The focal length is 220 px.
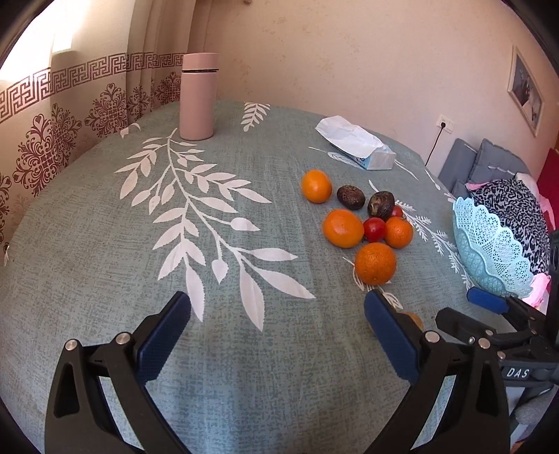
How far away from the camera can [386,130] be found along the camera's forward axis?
3.497 feet

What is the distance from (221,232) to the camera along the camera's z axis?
19.9cm

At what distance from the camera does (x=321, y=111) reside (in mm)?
1003

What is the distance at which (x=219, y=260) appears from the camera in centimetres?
17.6

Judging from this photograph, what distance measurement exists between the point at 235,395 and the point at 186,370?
0.112ft

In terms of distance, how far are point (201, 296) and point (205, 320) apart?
0.066ft

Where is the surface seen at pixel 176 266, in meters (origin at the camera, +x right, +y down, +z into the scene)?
(-0.082, 0.029, 0.161)

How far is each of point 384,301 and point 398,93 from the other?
1325 millimetres

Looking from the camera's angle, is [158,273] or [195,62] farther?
[195,62]

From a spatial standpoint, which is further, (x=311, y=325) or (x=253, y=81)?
(x=253, y=81)

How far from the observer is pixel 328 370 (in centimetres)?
12.1

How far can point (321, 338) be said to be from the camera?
0.142 m

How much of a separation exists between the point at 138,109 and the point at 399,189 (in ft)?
2.110

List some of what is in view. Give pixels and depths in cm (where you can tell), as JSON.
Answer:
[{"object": "tissue box", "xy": [363, 150], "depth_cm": 34.5}, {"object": "light blue lace basket", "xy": [489, 244]}, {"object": "pink flask", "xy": [197, 97], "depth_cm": 29.0}]

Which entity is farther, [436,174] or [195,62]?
[436,174]

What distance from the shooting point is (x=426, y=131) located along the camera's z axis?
1.049m

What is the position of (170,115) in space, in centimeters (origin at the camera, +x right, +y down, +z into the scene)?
(-24.3, -26.5, 39.7)

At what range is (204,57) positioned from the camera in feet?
0.790
